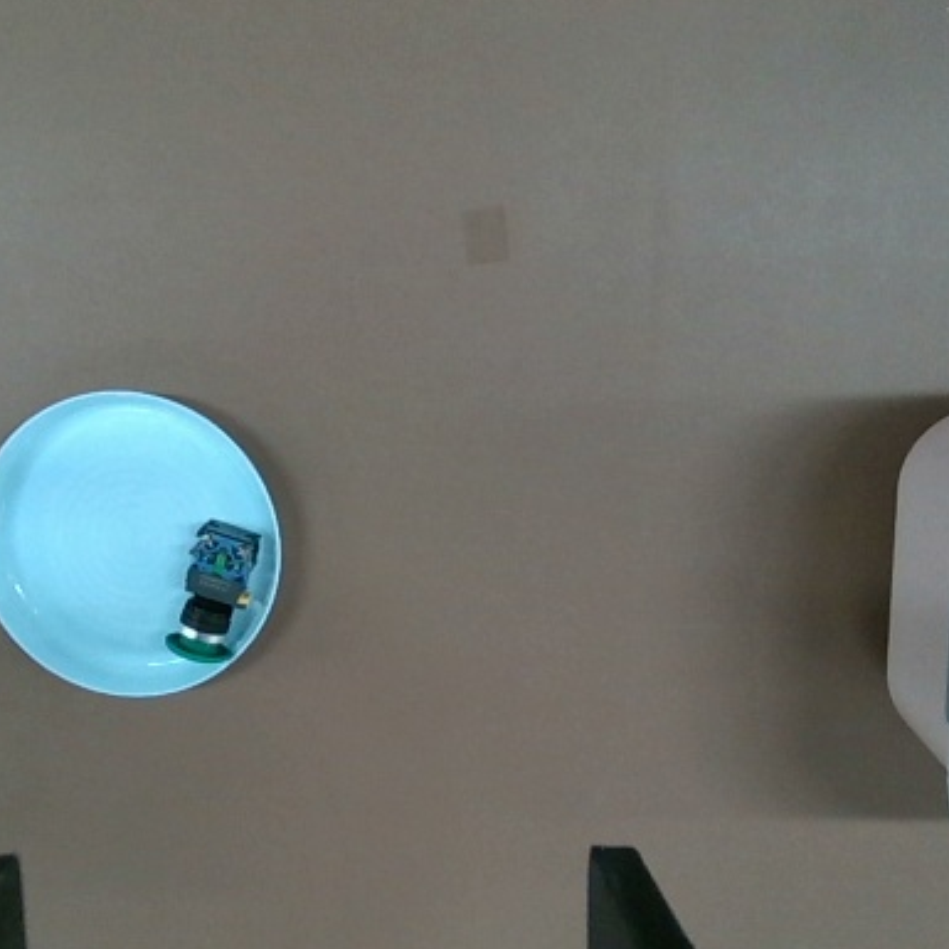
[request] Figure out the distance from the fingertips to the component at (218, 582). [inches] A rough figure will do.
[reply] 16 inches
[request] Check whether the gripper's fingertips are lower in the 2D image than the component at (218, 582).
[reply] yes
